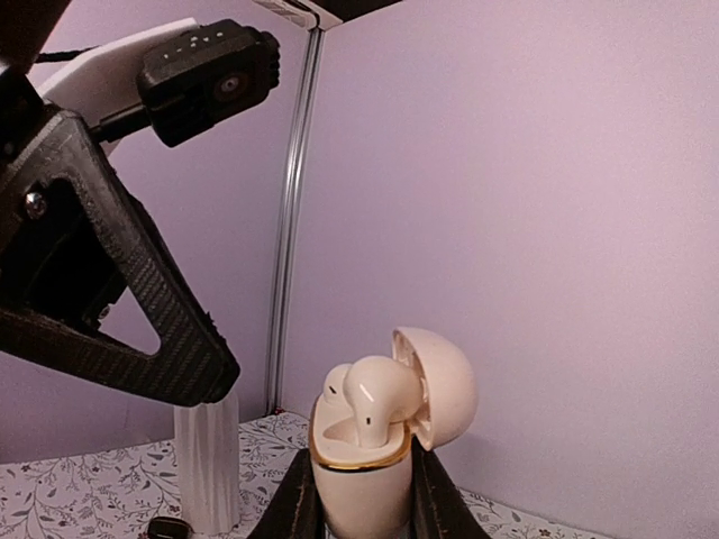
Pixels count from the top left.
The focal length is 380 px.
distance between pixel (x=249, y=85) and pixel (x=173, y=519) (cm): 50
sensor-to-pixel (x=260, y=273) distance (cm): 84
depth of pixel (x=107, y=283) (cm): 11
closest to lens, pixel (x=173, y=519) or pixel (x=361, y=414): pixel (x=361, y=414)
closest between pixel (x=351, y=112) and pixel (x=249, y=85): pixel (x=249, y=85)
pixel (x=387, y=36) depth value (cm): 73
